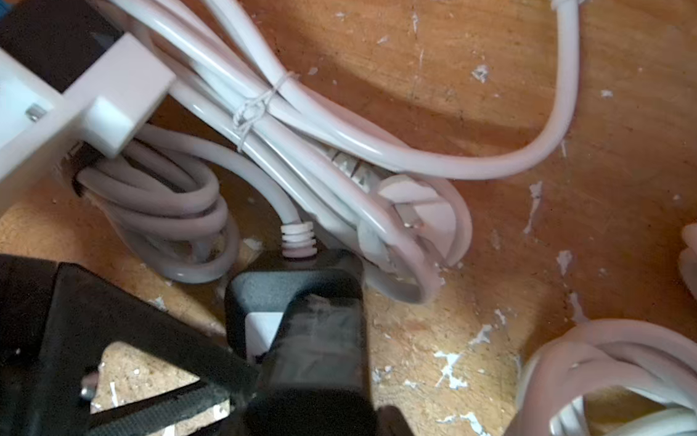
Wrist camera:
Work out how far the spot at (665, 206) is from the camera's viewpoint.
Answer:
Roughly 18.0 centimetres.
Estimate the distance that separates the spot at (665, 206) and the spot at (416, 48).
Answer:
Roughly 11.8 centimetres.
Which has the lower depth value, the spot at (416, 48) or the spot at (307, 397)?
Answer:
The spot at (307, 397).
Given the spot at (591, 258) and the spot at (277, 135), return the one closer to the camera.
Answer:
The spot at (277, 135).
Measure the spot at (277, 135) to the spot at (307, 397), straight line.
Answer:
Roughly 9.1 centimetres.
Please report the distance between the lens and the spot at (415, 18).
Answer:
Roughly 18.2 centimetres.
